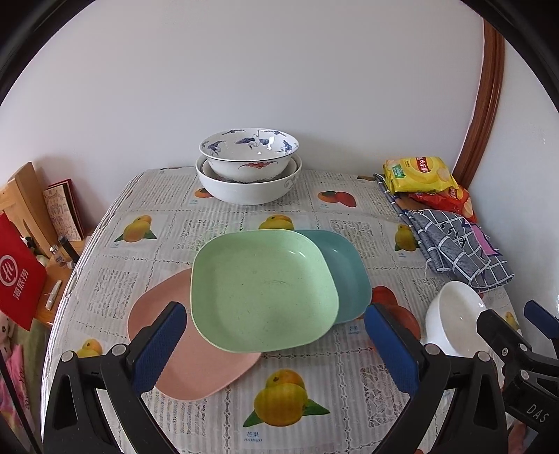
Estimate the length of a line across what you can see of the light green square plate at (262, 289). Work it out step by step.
Physical span ≈ 14.4 cm
Edges: (190, 295), (335, 286)
Span in the image = √((335 - 190)² + (295 - 286)²) = 145 px
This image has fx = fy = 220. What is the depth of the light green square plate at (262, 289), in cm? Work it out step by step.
Distance from the camera = focal length × physical span / span in the image = 220 × 14.4 / 145 = 21.8 cm
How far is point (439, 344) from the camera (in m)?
0.18
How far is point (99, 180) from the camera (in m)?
0.46
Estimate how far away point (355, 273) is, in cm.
27.9
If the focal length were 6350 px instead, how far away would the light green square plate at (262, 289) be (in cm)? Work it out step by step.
Distance from the camera = focal length × physical span / span in the image = 6350 × 14.4 / 145 = 630.6 cm
